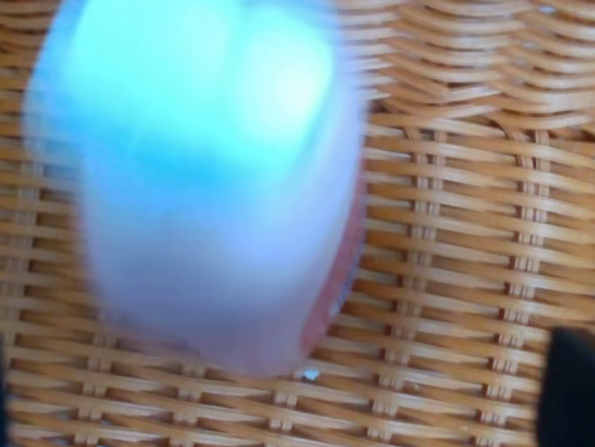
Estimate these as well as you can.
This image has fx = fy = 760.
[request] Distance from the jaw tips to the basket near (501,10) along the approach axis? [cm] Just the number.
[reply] 4.4
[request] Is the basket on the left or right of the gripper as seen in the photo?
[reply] right
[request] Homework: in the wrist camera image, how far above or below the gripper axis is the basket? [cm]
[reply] up by 5.2
